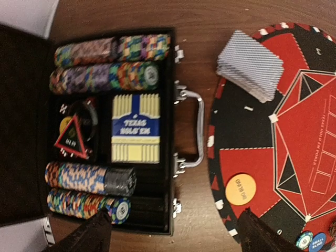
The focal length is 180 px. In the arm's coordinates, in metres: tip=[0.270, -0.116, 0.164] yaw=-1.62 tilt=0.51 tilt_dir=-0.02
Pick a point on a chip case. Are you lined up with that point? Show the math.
Chip case: pixel (149, 207)
Where the gripper would land: (177, 176)
Gap right in the picture ≈ -0.041 m
Gap up in the picture ≈ -0.049 m
Picture right, in the arm's axes = (cos(yaw), sin(yaw)) = (cos(-1.62), sin(-1.62)) = (-0.049, -0.999)
Picture up, in the arm's axes = (-sin(yaw), cos(yaw)) = (0.999, -0.049)
Move = gap right · picture right + gap up · picture up = -0.041 · (-0.049, -0.999) + (-0.049) · (0.999, -0.049) = (-0.047, 0.043) m
Target = tip + move = (0.270, -0.116) + (-0.047, 0.043) = (0.223, -0.073) m
Length of the move = √((-0.047)² + 0.043²) = 0.064 m
Lined up (within 0.02 m)? 0.064 ≥ 0.02, so no
